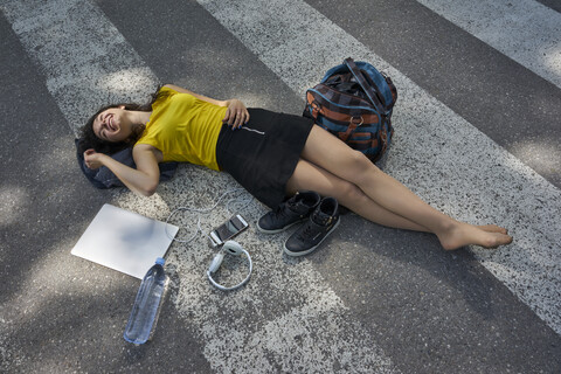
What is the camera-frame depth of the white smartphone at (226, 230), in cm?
261.7
